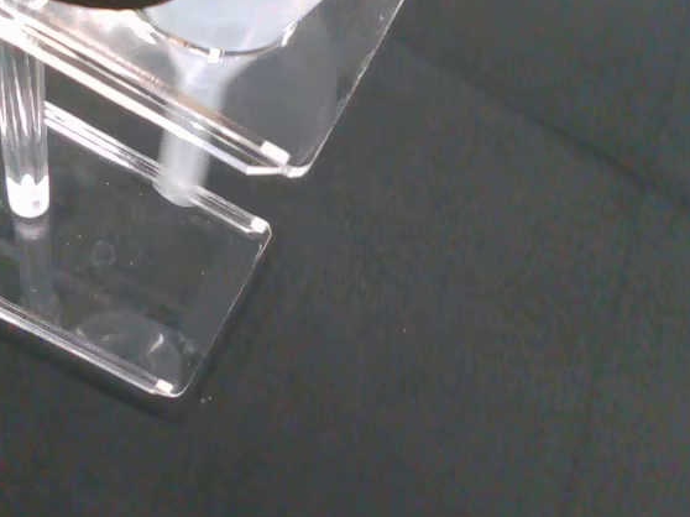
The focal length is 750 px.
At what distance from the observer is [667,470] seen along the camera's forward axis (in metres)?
0.40

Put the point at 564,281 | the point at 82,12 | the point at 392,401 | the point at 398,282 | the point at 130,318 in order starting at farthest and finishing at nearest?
the point at 564,281 → the point at 398,282 → the point at 392,401 → the point at 130,318 → the point at 82,12

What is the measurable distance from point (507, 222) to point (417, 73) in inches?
4.09

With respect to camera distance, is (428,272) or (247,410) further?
(428,272)

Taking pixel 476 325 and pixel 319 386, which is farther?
pixel 476 325

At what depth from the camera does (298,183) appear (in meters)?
0.39

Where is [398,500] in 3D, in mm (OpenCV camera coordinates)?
(24, 109, 344)

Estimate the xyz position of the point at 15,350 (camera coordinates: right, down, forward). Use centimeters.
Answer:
(-13.6, 3.8, 31.4)

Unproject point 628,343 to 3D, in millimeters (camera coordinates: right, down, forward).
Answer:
(156, 47, 422)

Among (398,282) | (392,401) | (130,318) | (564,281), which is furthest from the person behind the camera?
(564,281)

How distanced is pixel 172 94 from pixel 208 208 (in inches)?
7.90

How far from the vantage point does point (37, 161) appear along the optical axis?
297mm

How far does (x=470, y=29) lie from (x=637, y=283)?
0.19 meters

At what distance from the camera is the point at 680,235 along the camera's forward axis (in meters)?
0.47

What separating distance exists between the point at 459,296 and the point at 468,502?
10.3 centimetres

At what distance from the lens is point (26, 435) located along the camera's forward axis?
0.30 metres

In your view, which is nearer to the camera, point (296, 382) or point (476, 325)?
point (296, 382)

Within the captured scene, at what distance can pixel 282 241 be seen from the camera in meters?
0.38

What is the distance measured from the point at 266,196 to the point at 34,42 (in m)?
0.22

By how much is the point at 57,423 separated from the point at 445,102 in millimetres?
274

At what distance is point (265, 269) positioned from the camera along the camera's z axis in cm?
36.5

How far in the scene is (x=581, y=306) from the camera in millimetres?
421

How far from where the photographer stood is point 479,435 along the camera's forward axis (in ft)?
1.21
